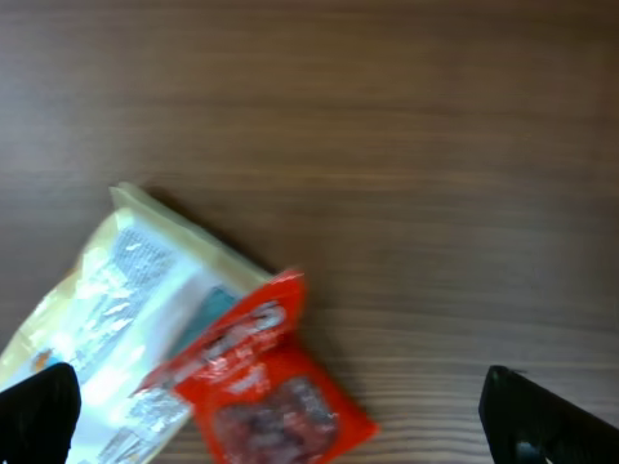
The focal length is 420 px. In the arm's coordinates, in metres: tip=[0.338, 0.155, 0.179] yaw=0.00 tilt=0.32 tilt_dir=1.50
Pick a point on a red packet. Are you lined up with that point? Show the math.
Red packet: at (276, 414)
Where the gripper would land: (274, 250)
Offset right in the image ~ 0.002 m
Offset up in the image ~ -0.098 m
Image right, in the arm's axes = (cos(yaw), sin(yaw)) = (cos(0.00), sin(0.00)) = (1.000, 0.000)
Image up, in the arm's axes = (-sin(yaw), cos(yaw)) = (0.000, 1.000)
Move = offset right * image right + offset up * image up = 0.002 * (1.000, 0.000) + (-0.098) * (0.000, 1.000) = (0.002, -0.098) m
Target = tip + move = (0.338, 0.155) + (0.002, -0.098) = (0.340, 0.057) m
Distance to move = sqrt(0.002**2 + (-0.098)**2) = 0.098 m
Lined up (within 0.02 m)? 0.098 >= 0.02, so no
